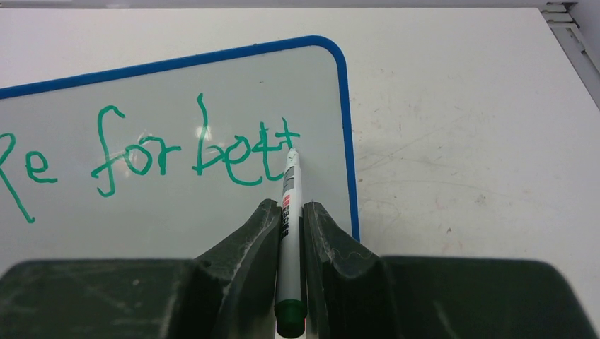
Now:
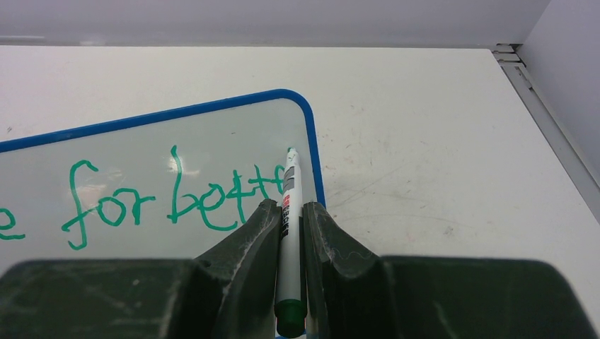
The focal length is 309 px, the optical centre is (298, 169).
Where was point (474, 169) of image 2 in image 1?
[512, 136]
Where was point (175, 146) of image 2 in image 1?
[201, 94]
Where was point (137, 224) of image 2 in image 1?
[163, 174]
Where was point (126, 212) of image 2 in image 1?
[152, 162]
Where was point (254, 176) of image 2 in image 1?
[281, 129]
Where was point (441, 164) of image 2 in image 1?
[475, 130]
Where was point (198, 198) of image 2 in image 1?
[223, 150]
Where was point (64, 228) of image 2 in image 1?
[93, 174]
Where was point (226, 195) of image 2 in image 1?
[251, 148]
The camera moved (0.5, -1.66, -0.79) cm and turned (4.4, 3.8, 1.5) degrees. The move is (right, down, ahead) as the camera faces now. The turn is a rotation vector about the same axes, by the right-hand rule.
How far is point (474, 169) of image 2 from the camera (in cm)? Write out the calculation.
Match in image 1: (512, 136)
Lens distortion: small
Corrected for the turn = (512, 136) rotated by (-4.4, -3.8, -1.5) degrees = (481, 156)
Parallax in y = 156 - 169 = -13 px
Pixels from centre = 156 - 169 = -13 px
Depth = (focal length · move down - pixels from centre · move ahead) / parallax = (309 · (-1.66) - (-13) · (-0.79)) / (-13) = (-512.94 - 10.27) / (-13) = -523.21 / (-13) = 40.2 cm
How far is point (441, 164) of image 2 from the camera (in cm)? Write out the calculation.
Match in image 1: (475, 130)
Lens distortion: small
Corrected for the turn = (475, 130) rotated by (-4.4, -3.8, -1.5) degrees = (447, 151)
Parallax in y = 151 - 164 = -13 px
Pixels from centre = 151 - 169 = -18 px
Depth = (focal length · move down - pixels from centre · move ahead) / parallax = (309 · (-1.66) - (-18) · (-0.79)) / (-13) = (-512.94 - 14.22) / (-13) = -527.16 / (-13) = 40.6 cm
